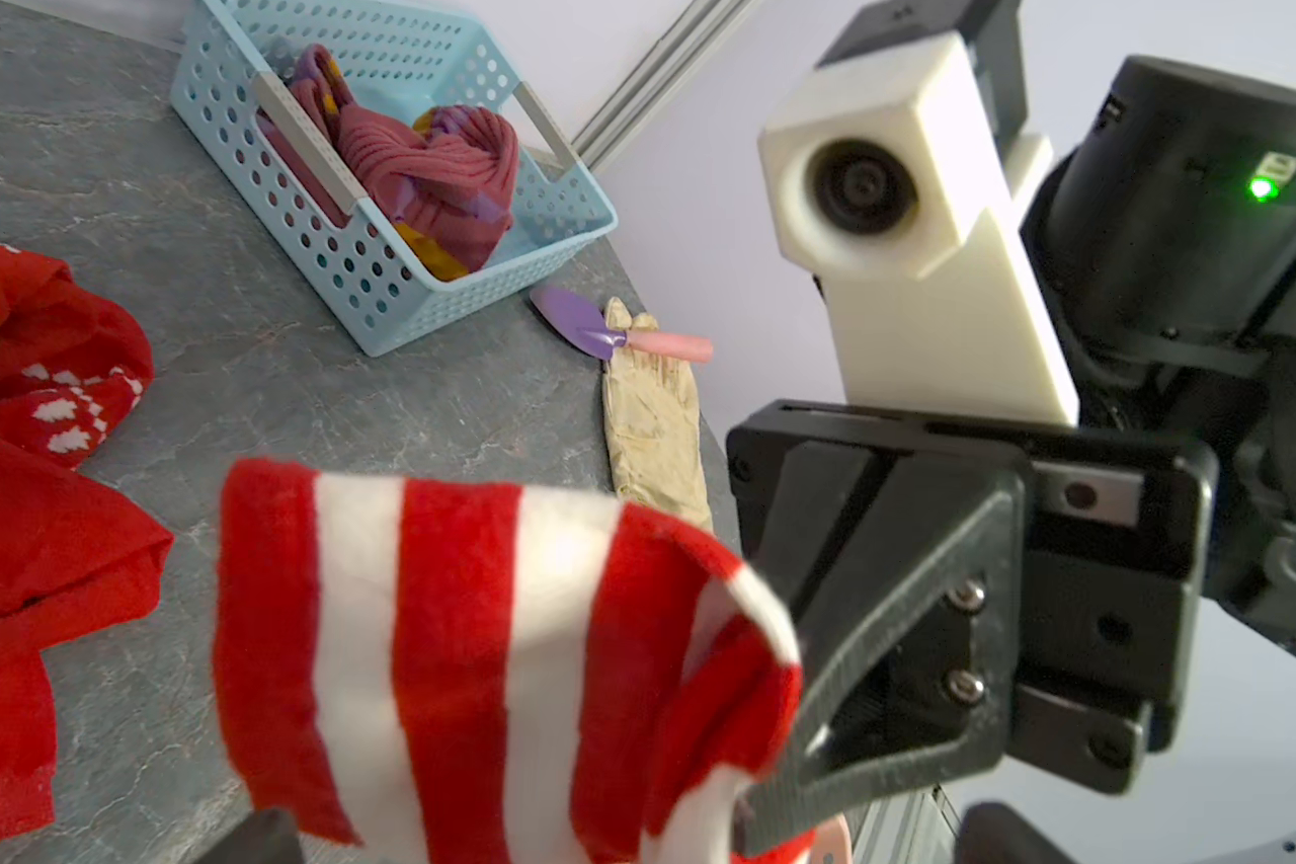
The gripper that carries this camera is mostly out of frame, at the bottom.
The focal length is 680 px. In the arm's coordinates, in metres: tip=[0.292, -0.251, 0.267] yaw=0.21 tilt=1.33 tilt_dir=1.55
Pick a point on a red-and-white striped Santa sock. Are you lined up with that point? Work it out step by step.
Red-and-white striped Santa sock: at (506, 669)
Going straight down, the gripper lands at: (613, 847)
Gap right in the picture ≈ -0.019 m
Gap up in the picture ≈ 0.019 m
Picture right, in the arm's axes = (cos(yaw), sin(yaw)) = (cos(0.21), sin(0.21)) = (0.978, 0.208)
Picture up, in the arm's axes = (-sin(yaw), cos(yaw)) = (-0.208, 0.978)
Move = gap right * picture right + gap up * picture up = -0.019 * (0.978, 0.208) + 0.019 * (-0.208, 0.978) = (-0.023, 0.015) m
Target = tip + move = (0.292, -0.251) + (-0.023, 0.015) = (0.269, -0.236) m
Distance to move = sqrt((-0.023)^2 + 0.015^2) = 0.027 m
Lined up (within 0.02 m)? 0.027 >= 0.02, so no
